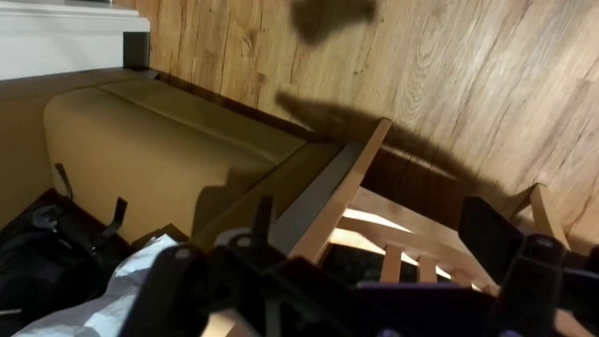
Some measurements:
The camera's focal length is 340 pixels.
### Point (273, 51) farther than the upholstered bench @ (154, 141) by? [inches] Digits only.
11.8

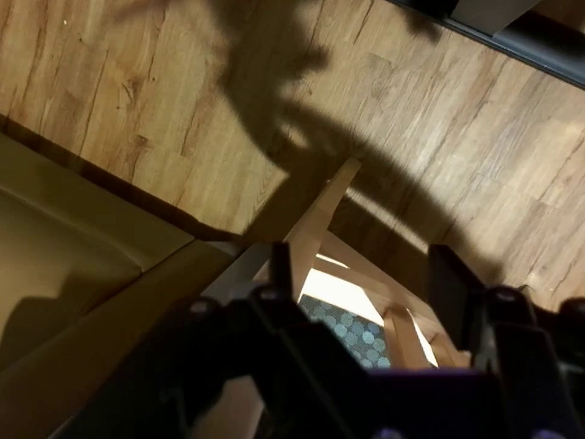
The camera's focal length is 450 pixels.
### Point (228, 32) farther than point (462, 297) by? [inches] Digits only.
31.9

